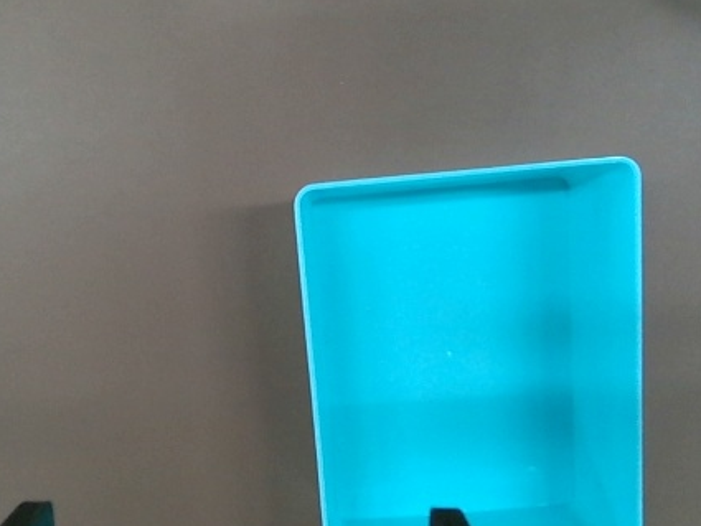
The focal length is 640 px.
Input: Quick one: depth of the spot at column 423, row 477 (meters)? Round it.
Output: 0.59 meters
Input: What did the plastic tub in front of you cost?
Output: I can't tell its price from a photo.
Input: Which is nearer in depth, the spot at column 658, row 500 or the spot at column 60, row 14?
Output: The spot at column 60, row 14
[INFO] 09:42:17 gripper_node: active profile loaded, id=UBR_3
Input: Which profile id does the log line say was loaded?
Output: UBR_3
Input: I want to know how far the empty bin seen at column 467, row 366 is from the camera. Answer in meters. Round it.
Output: 0.58 meters
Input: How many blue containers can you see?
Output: Just one.
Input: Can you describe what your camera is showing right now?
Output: A bright blue, open rectangular container sits on a plain brownish-grey surface, seen from above. Nothing appears to be inside it, and its lower end runs out of the frame. Two dark tips, probably from my gripper, poke in at the bottom edge.
